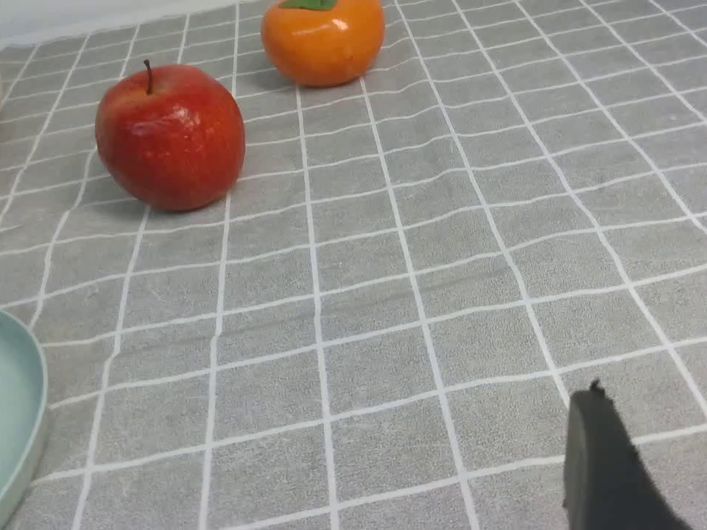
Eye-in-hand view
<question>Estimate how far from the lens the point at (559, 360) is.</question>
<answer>26.6 centimetres</answer>
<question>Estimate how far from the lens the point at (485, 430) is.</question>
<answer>24.9 centimetres</answer>
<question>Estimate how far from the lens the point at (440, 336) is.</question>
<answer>28.9 centimetres</answer>
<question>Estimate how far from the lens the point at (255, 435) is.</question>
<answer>26.9 centimetres</answer>
